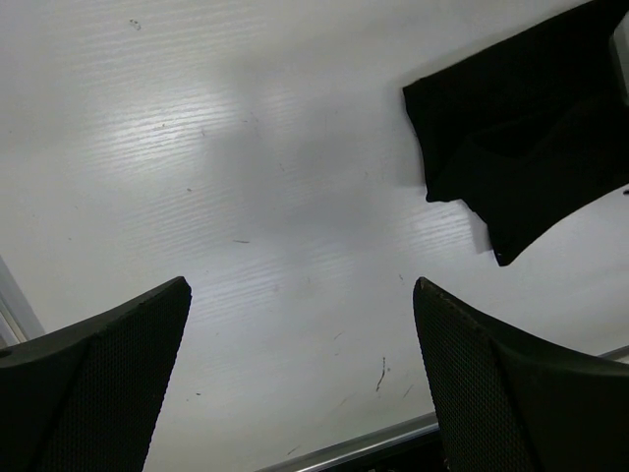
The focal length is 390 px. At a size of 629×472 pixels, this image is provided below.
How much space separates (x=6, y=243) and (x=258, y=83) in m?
0.22

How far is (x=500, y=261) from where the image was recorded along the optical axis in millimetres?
360

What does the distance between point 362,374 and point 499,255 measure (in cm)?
17.3

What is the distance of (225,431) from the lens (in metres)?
0.37

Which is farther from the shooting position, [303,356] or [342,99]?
[303,356]

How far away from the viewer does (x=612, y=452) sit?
5.3 cm

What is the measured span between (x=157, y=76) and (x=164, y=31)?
29 millimetres

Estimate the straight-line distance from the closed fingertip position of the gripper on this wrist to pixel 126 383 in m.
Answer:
0.07

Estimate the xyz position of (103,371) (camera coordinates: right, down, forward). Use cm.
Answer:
(-4.9, 3.1, 8.9)

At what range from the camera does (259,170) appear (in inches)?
11.78

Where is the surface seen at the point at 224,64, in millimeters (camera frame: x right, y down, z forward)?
(-64, -124, 272)

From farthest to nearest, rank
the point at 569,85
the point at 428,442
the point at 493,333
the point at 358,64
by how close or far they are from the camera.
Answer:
1. the point at 428,442
2. the point at 569,85
3. the point at 358,64
4. the point at 493,333

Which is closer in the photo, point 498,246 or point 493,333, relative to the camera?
point 493,333

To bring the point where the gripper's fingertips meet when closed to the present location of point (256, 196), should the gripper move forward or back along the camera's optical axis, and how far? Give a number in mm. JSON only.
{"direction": "forward", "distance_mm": 156}

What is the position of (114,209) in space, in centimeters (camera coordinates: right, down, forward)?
(-15.1, -2.3, 29.0)

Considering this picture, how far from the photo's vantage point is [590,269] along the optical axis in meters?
0.38

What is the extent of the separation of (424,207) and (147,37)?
0.24 metres

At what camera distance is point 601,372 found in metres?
0.06

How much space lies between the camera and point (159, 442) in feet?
1.20

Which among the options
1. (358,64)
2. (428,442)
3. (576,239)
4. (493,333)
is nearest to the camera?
(493,333)

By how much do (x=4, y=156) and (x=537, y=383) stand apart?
1.100 ft

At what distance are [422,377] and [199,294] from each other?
9.34 inches

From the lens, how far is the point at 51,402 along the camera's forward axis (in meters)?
0.07

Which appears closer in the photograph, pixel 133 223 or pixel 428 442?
pixel 133 223

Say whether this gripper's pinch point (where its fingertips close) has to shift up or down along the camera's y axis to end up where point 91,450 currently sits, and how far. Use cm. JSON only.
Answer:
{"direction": "down", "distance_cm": 3.0}

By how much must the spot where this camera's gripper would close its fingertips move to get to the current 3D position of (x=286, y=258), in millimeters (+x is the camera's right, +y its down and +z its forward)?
(-18, -1, 177)

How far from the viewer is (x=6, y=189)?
274 mm
